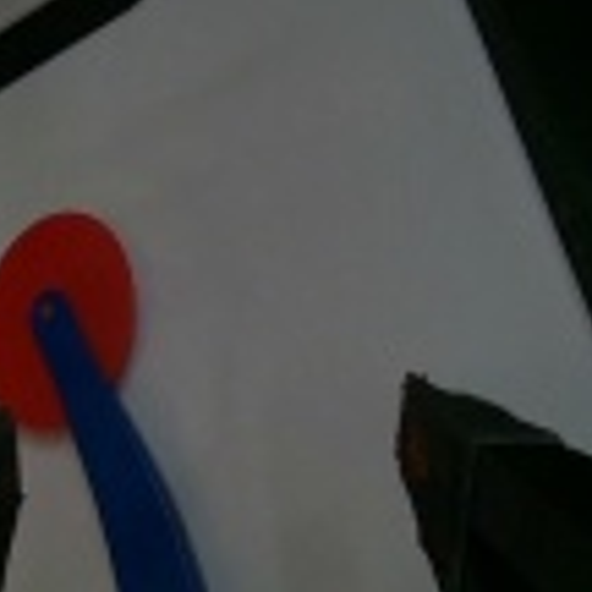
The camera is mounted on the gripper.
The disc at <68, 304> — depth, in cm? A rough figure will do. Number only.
29
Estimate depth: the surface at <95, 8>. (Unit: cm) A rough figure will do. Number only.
34
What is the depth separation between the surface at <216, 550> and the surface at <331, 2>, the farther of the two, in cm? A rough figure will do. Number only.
6
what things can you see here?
i can see a red disc with a blue handle, a pale surface with dark edges, and the dark gripper fingers.
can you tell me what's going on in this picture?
it's a dim, blurry view past the dark gripper fingers of a pale surface with dark edges and an object on it.
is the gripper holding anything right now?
nothing that i can see
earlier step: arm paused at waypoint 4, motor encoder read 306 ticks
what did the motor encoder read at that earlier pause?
the motor encoder read 306 ticks.
